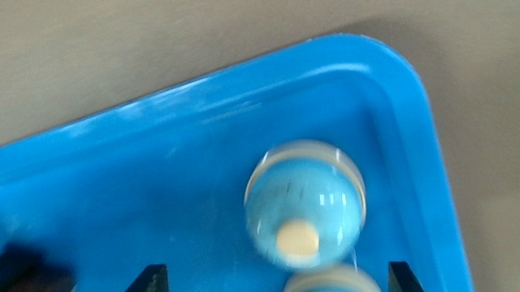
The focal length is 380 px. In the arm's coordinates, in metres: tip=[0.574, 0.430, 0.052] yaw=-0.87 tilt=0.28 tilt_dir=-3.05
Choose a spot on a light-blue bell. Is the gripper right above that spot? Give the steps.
Light-blue bell: pixel (305, 188)
Spot straight below the gripper: (284, 251)
Error right in the picture ≈ 0.009 m
Error up in the picture ≈ 0.029 m
Picture right, in the arm's axes = (cos(yaw), sin(yaw)) = (cos(-0.87), sin(-0.87)) = (0.645, -0.764)
Picture up, in the arm's axes = (-sin(yaw), cos(yaw)) = (0.764, 0.645)
Move = error right · picture right + error up · picture up = 0.009 · (0.645, -0.764) + 0.029 · (0.764, 0.645) = (0.028, 0.012) m
Goal = tip + move = (0.574, 0.430) + (0.028, 0.012) = (0.602, 0.442) m
Distance to move = √(0.028² + 0.012²) = 0.030 m
Lined up (within 0.02 m)? 0.030 ≥ 0.02, so no
